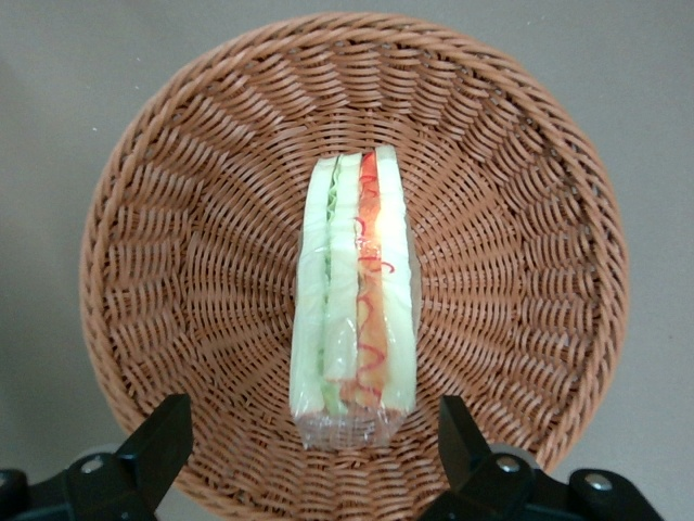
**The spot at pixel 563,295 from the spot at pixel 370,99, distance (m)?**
Roughly 0.160 metres.

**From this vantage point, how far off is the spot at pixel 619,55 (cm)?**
Roughly 26.1 centimetres.

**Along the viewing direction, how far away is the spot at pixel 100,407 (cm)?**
Roughly 29.4 centimetres.

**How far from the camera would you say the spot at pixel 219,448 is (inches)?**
Roughly 10.1 inches.

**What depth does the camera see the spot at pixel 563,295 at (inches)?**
Roughly 9.5 inches.

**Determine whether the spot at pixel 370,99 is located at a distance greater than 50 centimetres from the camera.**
No.

